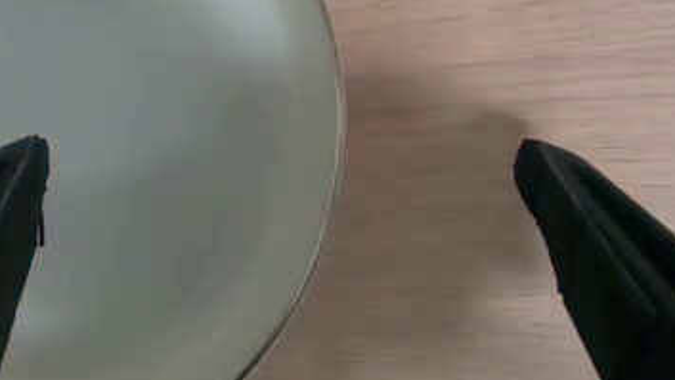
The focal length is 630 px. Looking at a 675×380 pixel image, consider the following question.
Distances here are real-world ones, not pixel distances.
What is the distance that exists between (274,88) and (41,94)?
6.3 cm

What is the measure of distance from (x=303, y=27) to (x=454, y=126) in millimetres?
41

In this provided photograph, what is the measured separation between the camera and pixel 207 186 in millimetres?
154

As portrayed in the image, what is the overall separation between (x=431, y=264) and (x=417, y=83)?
0.041 metres

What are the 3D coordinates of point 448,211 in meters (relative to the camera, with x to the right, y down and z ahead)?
(0.024, 0.005, 0.146)

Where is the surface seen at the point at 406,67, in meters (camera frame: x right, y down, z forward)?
(0.015, -0.028, 0.148)

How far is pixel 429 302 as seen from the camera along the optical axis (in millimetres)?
147

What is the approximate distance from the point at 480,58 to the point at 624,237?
57mm

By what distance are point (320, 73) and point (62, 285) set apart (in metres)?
0.085

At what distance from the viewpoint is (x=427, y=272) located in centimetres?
14.7

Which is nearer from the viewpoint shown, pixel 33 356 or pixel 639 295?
pixel 639 295

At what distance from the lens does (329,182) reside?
0.470 ft

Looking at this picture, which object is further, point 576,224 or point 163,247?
point 163,247

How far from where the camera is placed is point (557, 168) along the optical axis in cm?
12.0

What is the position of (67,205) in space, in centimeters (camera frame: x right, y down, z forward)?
(-7.1, 0.4, 15.6)

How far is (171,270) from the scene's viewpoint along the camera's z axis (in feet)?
0.505

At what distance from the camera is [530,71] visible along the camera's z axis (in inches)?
5.72

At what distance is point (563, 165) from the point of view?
122 mm

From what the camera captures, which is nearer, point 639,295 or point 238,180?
point 639,295

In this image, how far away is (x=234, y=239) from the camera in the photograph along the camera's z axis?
15.3 centimetres

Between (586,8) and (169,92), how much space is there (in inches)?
3.86
